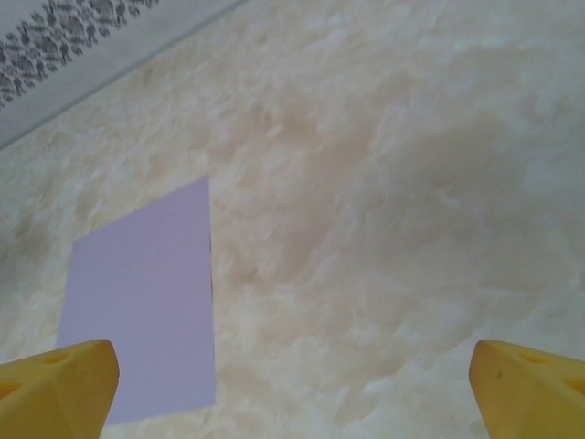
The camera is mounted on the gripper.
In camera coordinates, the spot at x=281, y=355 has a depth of 234 mm.
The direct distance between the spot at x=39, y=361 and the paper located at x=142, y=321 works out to 246 mm.
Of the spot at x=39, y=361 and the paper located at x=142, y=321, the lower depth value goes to the spot at x=39, y=361.
